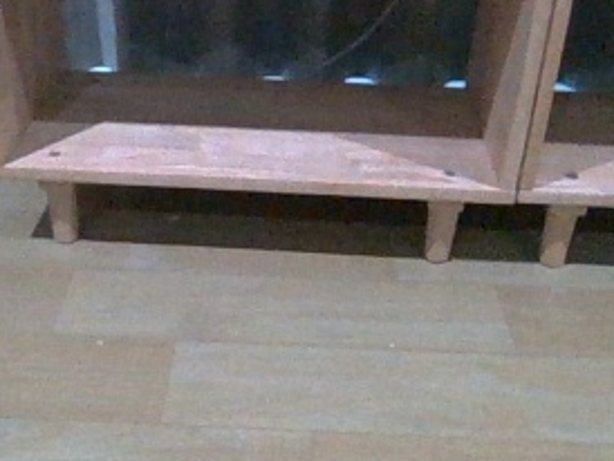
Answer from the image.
> Compute the norm of the vector from the spot at (424,189) to the spot at (478,195). (in meters) Reply in plain English.
Straight-line distance, the spot at (424,189) to the spot at (478,195): 0.062m.
> How far away does the spot at (308,312) sit from the point where this was shot in meters? Reply in plain English.
Relative to the camera, the spot at (308,312) sits at a depth of 1.009m.
> Checking: how far is the spot at (478,195) from my camera right now in meters? Reply in plain English.
The spot at (478,195) is at a depth of 1.032m.
> From where this photo was taken, how far away is the spot at (187,343) in meters? Reply in plain English.
From where the picture was taken, the spot at (187,343) is about 0.952m away.
